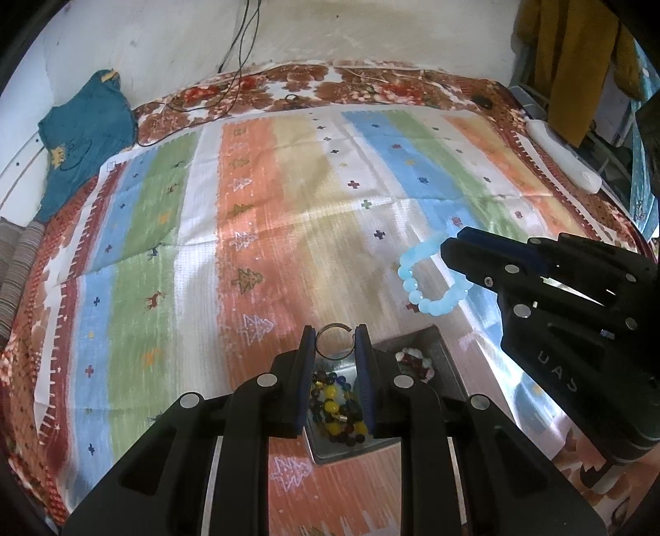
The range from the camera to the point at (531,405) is 0.215 m.
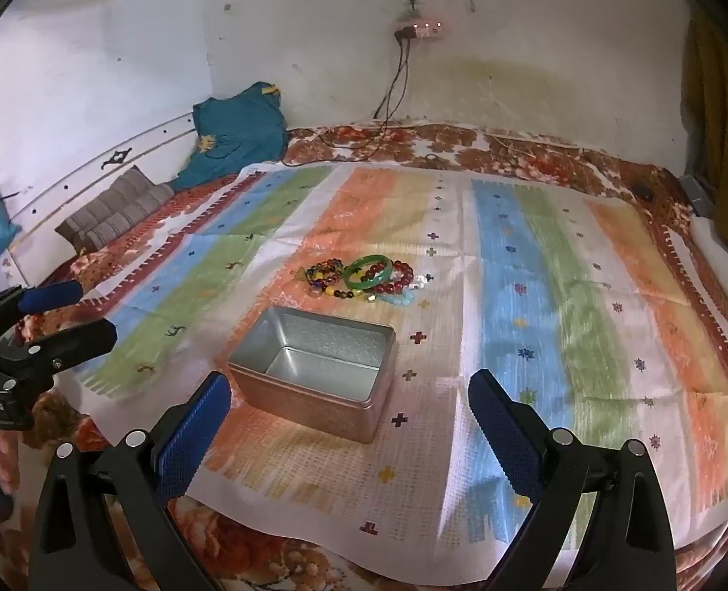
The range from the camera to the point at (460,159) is 0.815 m.
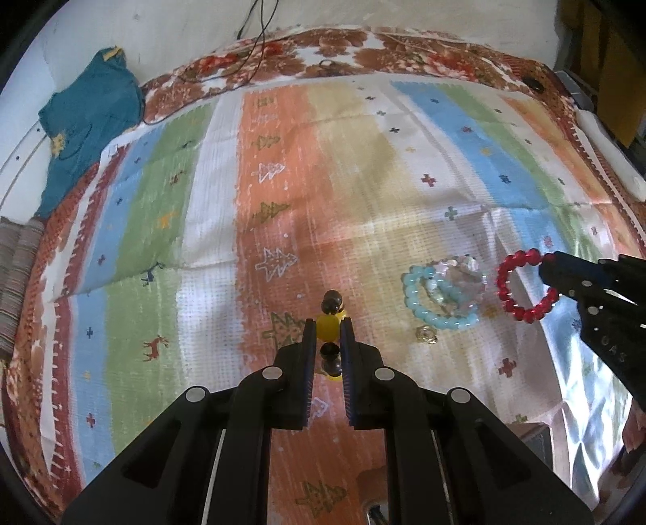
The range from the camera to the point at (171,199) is 0.280 m.
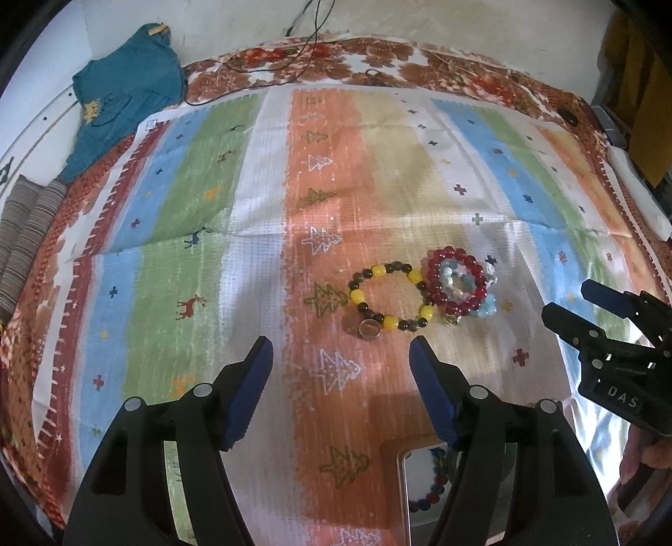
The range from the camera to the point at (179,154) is 0.349 m.
